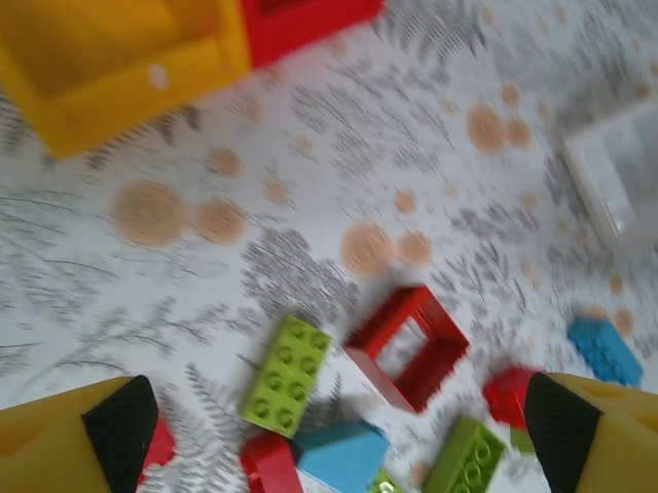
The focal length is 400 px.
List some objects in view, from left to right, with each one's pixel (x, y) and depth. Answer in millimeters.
yellow plastic bin: [83, 73], 232 mm
red toy block: [267, 462], 212 mm
green toy brick: [278, 401], 231 mm
blue toy block: [344, 457], 230 mm
red toy block: [411, 391], 275 mm
green toy brick: [468, 461], 279 mm
red toy block: [505, 393], 295 mm
green toy brick: [520, 440], 312 mm
blue toy block: [599, 343], 341 mm
white plastic box: [613, 161], 436 mm

